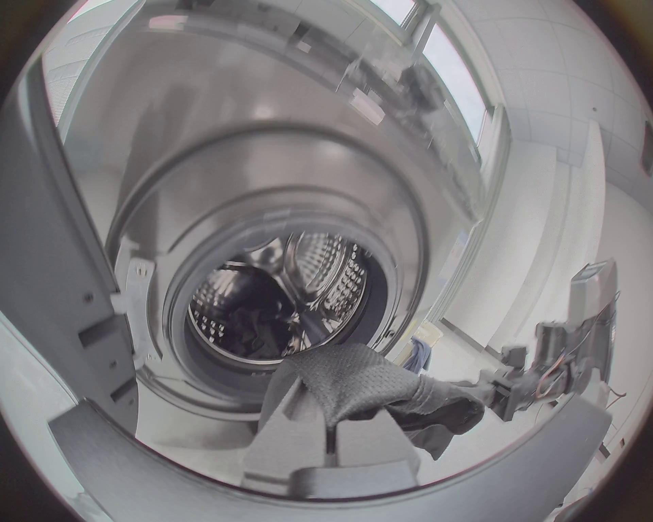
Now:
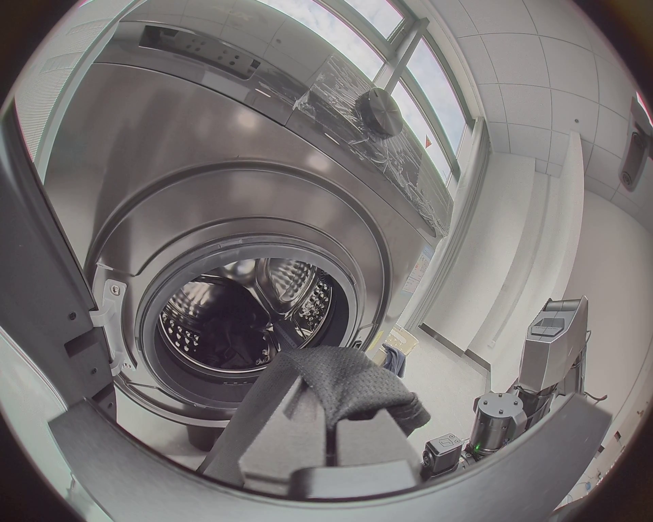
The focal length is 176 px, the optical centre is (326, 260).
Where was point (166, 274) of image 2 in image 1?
[198, 251]
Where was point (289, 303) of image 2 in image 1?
[315, 293]
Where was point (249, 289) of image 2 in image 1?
[275, 278]
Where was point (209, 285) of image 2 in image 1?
[234, 275]
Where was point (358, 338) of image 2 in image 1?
[392, 328]
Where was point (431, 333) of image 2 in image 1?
[451, 328]
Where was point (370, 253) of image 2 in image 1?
[412, 233]
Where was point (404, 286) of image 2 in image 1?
[440, 272]
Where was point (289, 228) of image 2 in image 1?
[336, 202]
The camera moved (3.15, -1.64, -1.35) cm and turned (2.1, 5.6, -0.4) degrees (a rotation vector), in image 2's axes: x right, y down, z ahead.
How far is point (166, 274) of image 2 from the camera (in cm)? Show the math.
Match in image 1: (198, 251)
Lens distortion: too large to triangulate
Depth by eye: about 12.5 cm
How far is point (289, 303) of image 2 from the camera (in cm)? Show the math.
Match in image 1: (315, 293)
Lens distortion: small
Without the rotation = (315, 293) rotated by (-2.1, -5.6, 0.4) degrees = (297, 300)
Shift in x = 297 - 289 = 8 px, too small to triangulate
Depth by eye: about 59.4 cm
